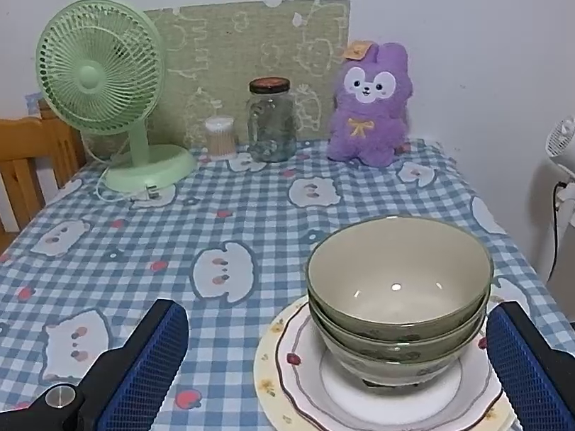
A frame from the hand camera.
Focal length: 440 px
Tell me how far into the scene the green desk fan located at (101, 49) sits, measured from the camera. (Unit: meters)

0.524 m.

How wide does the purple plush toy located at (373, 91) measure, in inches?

4.8 in.

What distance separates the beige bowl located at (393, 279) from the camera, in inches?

12.7 in.

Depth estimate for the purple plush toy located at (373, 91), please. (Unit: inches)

28.7 in.

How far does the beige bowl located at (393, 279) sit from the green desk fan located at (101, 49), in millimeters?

497 mm.

